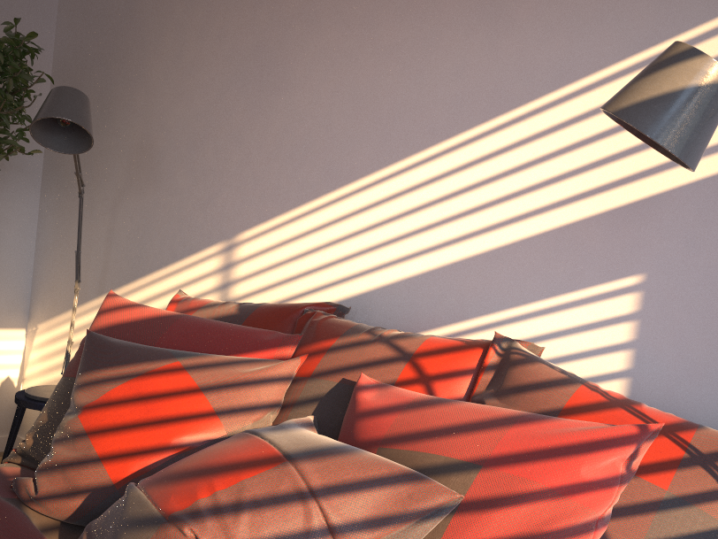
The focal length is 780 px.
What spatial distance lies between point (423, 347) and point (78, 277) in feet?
5.87

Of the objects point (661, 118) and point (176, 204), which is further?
point (176, 204)

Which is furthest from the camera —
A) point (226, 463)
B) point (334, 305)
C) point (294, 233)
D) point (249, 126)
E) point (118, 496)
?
point (249, 126)

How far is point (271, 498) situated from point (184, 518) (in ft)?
0.48

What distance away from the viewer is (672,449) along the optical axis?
152cm

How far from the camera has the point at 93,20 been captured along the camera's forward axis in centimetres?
368

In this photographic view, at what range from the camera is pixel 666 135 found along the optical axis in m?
1.26

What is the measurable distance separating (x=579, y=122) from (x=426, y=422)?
0.92 m

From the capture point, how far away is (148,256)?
129 inches

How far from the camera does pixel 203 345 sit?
2196mm

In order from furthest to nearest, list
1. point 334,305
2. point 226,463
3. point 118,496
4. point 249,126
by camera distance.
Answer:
point 249,126 > point 334,305 > point 118,496 > point 226,463

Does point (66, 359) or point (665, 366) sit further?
point (66, 359)

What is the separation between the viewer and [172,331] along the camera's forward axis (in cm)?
225

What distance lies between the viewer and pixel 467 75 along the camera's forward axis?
2260mm

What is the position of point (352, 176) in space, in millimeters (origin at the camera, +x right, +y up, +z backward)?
(-21, 298, -2537)

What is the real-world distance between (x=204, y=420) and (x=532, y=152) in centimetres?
110

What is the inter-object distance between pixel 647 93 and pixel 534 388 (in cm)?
71

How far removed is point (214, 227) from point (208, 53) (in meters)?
0.68

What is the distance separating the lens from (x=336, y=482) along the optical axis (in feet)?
4.46

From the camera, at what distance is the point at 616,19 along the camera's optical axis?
197 cm

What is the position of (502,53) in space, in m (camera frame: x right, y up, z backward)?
(0.40, 0.60, -2.19)

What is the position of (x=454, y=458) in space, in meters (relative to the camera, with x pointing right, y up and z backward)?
(0.18, -0.35, -1.45)

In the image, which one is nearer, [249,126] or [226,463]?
[226,463]
